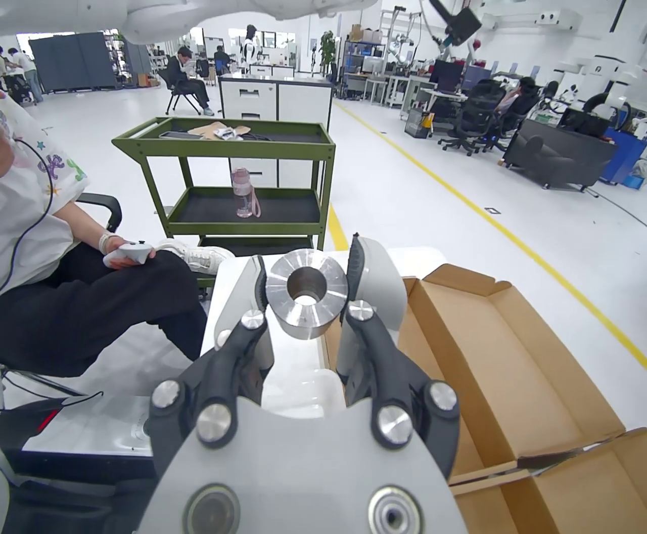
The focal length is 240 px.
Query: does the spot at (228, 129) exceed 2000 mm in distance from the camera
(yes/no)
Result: no
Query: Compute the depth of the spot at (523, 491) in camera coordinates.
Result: about 25.0 cm
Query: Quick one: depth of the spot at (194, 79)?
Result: about 378.4 cm
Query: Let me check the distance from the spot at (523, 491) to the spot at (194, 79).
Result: about 521.8 cm
